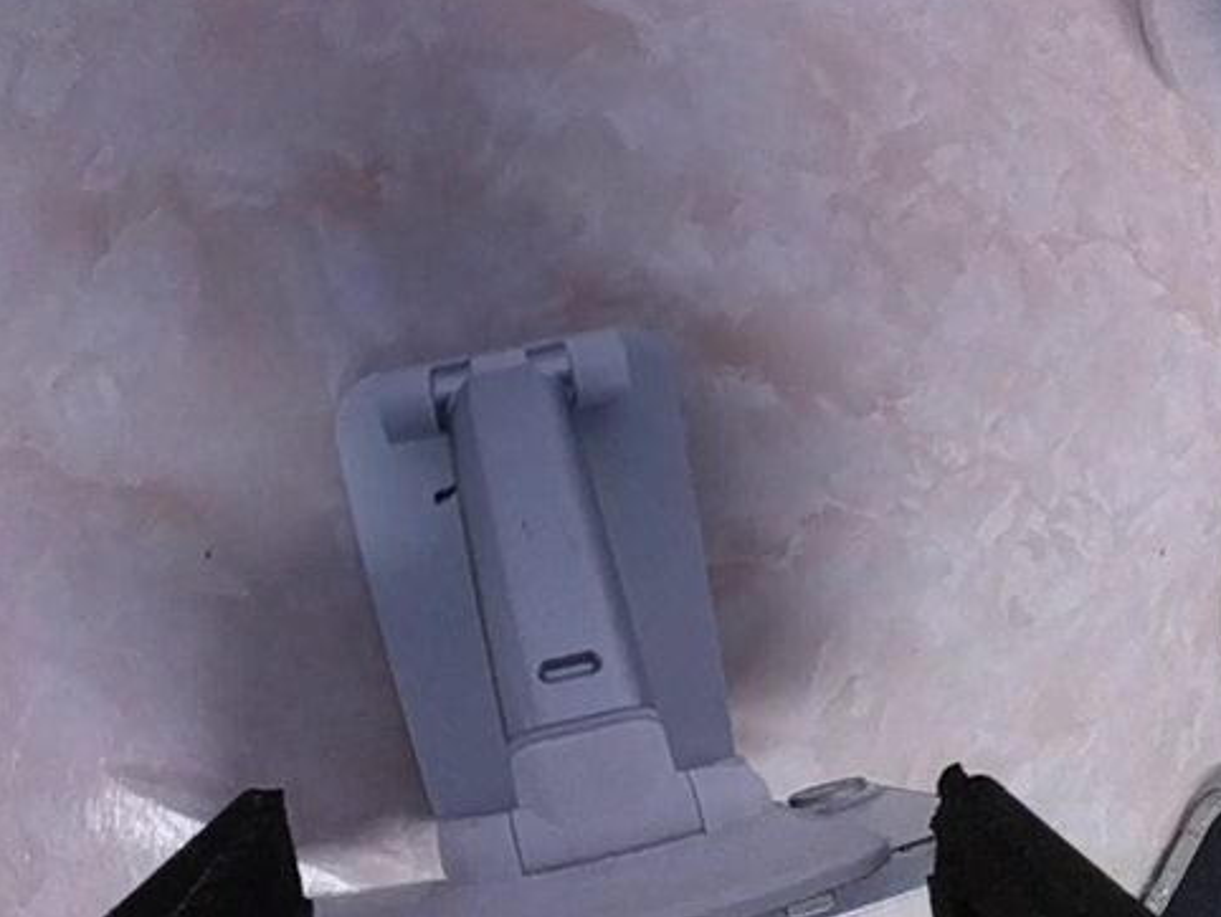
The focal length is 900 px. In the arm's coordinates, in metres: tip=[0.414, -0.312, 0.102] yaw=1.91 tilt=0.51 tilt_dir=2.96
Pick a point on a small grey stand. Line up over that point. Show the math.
Small grey stand: pixel (543, 588)
Spot straight below the gripper: (497, 631)
Gap right in the image ≈ 0.000 m
Gap up in the image ≈ 0.021 m
Image right, in the arm's axes = (cos(yaw), sin(yaw)) = (cos(1.91), sin(1.91)) = (-0.333, 0.943)
Image up, in the arm's axes = (-sin(yaw), cos(yaw)) = (-0.943, -0.333)
Move = gap right × image right + gap up × image up = 0.000 × (-0.333, 0.943) + 0.021 × (-0.943, -0.333) = (-0.020, -0.007) m
New position = tip + move = (0.414, -0.312) + (-0.020, -0.007) = (0.394, -0.319) m
Length of the move = √((-0.020)² + (-0.007)²) = 0.021 m
Lined up already (within 0.02 m)? 0.021 ≥ 0.02, so no
